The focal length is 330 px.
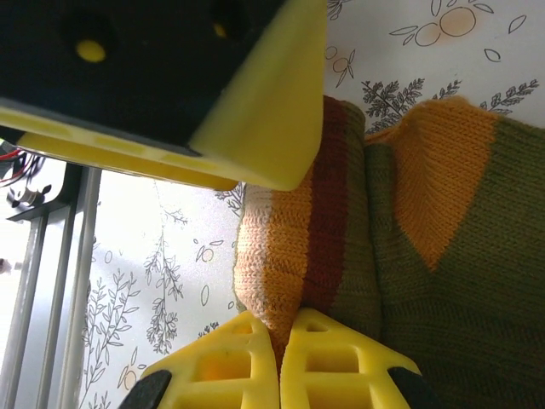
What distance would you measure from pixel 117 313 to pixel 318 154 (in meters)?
0.130

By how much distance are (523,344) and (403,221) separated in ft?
0.135

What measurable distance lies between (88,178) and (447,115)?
0.200 metres

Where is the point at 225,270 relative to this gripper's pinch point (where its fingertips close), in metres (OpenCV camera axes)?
(-0.021, -0.009, 0.042)

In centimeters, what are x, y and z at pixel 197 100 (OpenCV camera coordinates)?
(-1.0, -1.3, 4.3)

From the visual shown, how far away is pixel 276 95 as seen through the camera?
0.050m

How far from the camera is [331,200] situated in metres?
0.089

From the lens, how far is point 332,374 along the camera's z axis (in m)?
0.061

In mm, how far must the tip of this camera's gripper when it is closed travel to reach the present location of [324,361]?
24

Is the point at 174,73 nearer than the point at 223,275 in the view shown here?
Yes

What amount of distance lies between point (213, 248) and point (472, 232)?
96mm

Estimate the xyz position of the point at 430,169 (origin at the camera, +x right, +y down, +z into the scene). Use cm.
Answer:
(4.5, -1.0, 9.5)

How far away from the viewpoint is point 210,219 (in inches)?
5.79

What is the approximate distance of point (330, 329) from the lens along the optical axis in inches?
3.08

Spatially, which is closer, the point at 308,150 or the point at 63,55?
the point at 63,55

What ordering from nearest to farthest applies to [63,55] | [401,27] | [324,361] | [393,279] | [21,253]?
[63,55] < [324,361] < [393,279] < [401,27] < [21,253]

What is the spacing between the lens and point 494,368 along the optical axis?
0.082 m

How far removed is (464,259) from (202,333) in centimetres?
9.8

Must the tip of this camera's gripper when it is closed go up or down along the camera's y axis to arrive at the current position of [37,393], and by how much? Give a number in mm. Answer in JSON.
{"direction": "down", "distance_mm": 62}

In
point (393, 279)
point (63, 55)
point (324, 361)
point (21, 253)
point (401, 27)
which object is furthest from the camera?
point (21, 253)

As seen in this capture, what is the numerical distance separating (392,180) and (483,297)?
40 millimetres

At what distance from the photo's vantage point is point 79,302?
176mm

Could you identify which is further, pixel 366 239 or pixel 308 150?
pixel 366 239

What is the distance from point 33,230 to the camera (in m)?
0.221

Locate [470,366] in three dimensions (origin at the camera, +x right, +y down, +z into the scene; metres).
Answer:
(0.050, 0.042, 0.084)

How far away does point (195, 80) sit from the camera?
0.042 meters

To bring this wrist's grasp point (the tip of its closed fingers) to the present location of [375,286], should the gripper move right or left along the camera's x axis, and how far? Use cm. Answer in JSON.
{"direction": "right", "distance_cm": 2.7}
